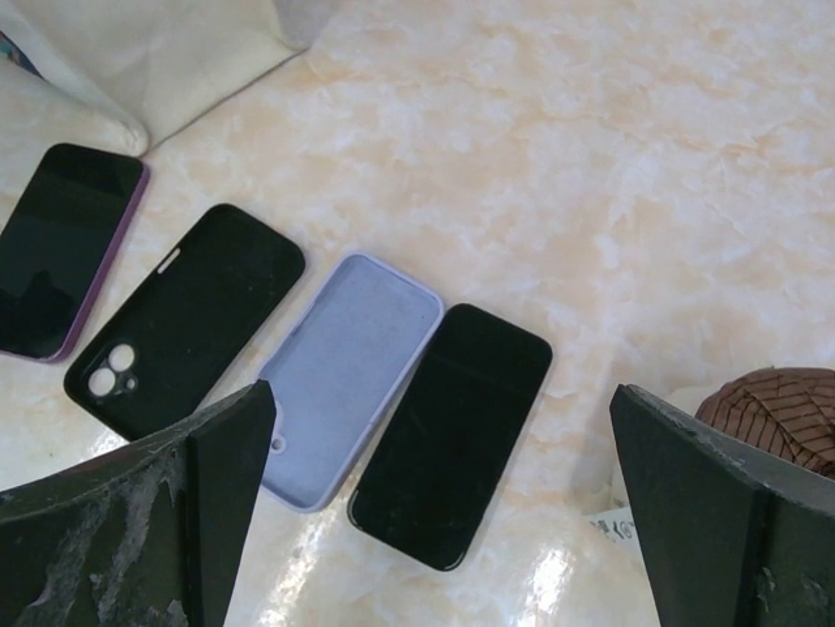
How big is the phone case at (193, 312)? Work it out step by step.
Physical size ≈ 15.3 cm
Edges: (104, 422), (265, 225)
Size in the image = √((265 - 104)² + (422 - 225)²) = 254 px
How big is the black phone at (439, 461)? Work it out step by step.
Physical size ≈ 14.7 cm
Edges: (396, 548), (509, 322)
Size in the image = √((509 - 396)² + (548 - 322)²) = 253 px
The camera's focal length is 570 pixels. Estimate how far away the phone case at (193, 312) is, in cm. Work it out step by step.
Distance from the camera = focal length · physical size / size in the image = 570 · 15.3 / 254 = 34.3 cm
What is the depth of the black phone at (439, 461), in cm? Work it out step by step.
Distance from the camera = focal length · physical size / size in the image = 570 · 14.7 / 253 = 33.1 cm
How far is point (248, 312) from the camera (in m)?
0.351
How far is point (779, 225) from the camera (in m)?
0.388
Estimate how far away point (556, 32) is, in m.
0.433
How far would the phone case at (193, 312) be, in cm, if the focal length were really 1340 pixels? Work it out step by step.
Distance from the camera = focal length · physical size / size in the image = 1340 · 15.3 / 254 = 80.7 cm
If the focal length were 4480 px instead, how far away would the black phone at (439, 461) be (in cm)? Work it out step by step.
Distance from the camera = focal length · physical size / size in the image = 4480 · 14.7 / 253 = 260.3 cm
